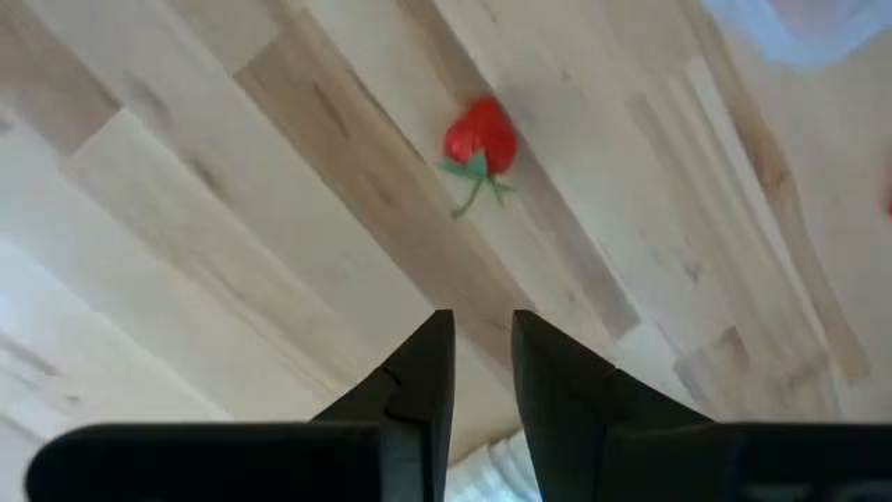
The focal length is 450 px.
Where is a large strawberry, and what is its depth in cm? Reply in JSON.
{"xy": [481, 138], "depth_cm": 19.6}
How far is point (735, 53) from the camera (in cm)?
20.8
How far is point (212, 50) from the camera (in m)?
0.189
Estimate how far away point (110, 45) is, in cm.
18.5
